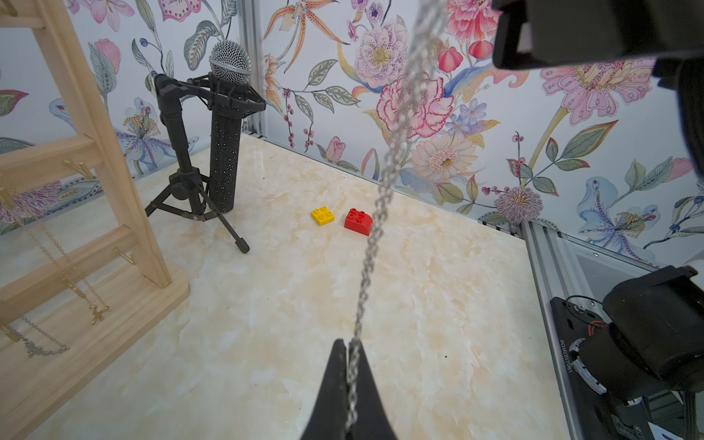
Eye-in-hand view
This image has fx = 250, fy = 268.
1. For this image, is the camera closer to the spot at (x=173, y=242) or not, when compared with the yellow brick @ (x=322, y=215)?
yes
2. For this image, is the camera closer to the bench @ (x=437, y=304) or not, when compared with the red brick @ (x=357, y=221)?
yes
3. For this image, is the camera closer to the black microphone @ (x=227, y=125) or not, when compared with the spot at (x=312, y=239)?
yes
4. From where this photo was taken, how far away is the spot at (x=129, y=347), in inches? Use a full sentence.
The depth of the spot at (x=129, y=347) is 10.0 in.
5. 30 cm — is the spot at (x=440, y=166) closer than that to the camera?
no
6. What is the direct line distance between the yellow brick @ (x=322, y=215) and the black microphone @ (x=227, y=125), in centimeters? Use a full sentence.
The vector from the yellow brick @ (x=322, y=215) to the black microphone @ (x=227, y=125) has a length of 19.5 cm.
